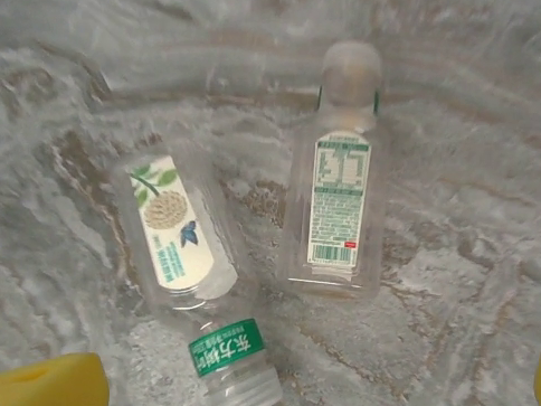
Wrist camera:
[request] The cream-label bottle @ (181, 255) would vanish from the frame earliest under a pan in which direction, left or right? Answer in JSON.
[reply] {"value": "right"}
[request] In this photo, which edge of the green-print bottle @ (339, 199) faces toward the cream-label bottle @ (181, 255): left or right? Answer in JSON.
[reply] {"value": "left"}
